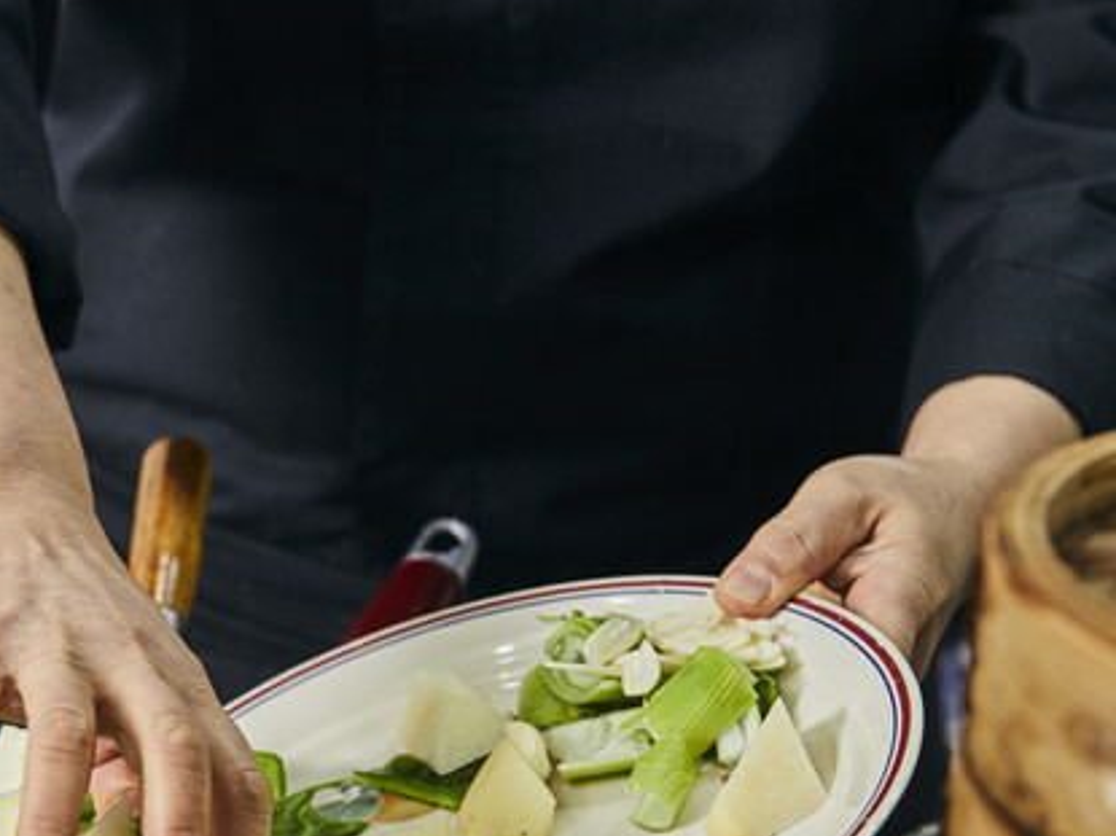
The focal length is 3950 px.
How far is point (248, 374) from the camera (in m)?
1.687
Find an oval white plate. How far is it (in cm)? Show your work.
Location: (595, 815)
Opposite edges: (289, 778), (912, 767)
Size in the image = √((912 - 289)² + (778 - 767)²) = 623 px
Physical size ≈ 20.4 cm
Distance = focal length · physical size / size in the image = 3950 · 20.4 / 623 = 129.3 cm
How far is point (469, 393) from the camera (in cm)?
165.7
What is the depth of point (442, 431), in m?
1.668
